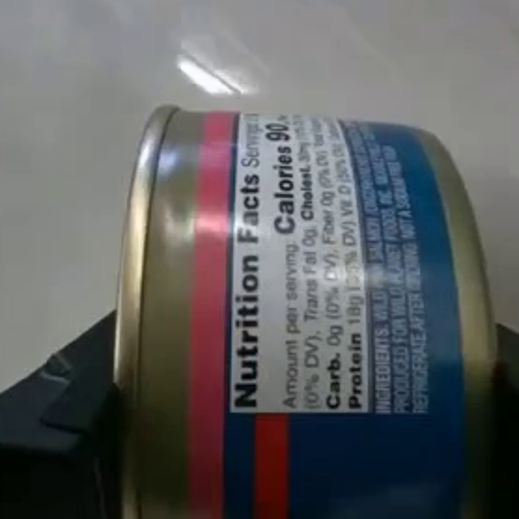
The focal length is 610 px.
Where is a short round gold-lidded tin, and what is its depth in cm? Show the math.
Position in the image: (305, 331)
Endpoints: (118, 327), (491, 327)
Apparent span = 491 - 118 = 373 px
Actual span: about 4.5 cm
Depth = focal length * actual span / apparent span = 610 * 4.5 / 373 = 7.4 cm
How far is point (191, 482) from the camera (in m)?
0.070
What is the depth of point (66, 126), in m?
0.249
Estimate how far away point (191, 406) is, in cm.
7.0
